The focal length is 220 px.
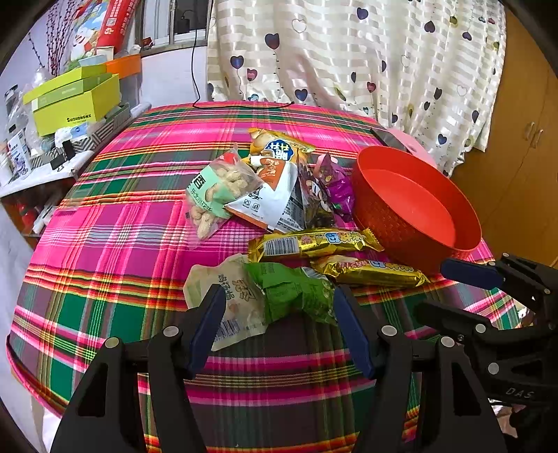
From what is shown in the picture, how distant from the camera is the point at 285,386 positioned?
0.128m

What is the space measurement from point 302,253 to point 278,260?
22 millimetres

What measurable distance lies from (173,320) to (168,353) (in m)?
0.106

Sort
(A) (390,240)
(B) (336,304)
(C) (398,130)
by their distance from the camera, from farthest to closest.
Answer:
(C) (398,130), (A) (390,240), (B) (336,304)

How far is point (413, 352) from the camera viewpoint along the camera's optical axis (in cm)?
6.2

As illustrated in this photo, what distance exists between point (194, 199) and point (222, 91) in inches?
24.44

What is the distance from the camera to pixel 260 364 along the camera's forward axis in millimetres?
139

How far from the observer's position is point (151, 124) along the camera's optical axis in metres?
0.415

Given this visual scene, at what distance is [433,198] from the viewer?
1.011 ft

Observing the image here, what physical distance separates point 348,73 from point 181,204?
2.337ft

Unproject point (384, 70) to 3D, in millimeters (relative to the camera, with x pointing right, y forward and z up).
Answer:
(412, 564, 629)

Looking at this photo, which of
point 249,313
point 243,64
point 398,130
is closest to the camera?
point 249,313

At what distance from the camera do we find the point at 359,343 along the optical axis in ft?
0.247

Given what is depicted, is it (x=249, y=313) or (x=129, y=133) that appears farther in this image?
(x=129, y=133)

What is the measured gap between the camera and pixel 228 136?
0.369 metres

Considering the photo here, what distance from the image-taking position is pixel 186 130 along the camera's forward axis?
0.383 m

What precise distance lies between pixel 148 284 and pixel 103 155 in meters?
0.348

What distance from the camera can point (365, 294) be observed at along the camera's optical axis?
18.8 cm

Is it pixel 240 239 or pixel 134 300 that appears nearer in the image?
pixel 134 300

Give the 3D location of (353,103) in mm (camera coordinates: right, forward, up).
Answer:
(280, 649, 480)

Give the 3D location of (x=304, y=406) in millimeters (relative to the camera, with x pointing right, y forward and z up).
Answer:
(20, 119, -126)

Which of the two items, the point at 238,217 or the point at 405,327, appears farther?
the point at 238,217

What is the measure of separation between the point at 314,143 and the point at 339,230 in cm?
25.1
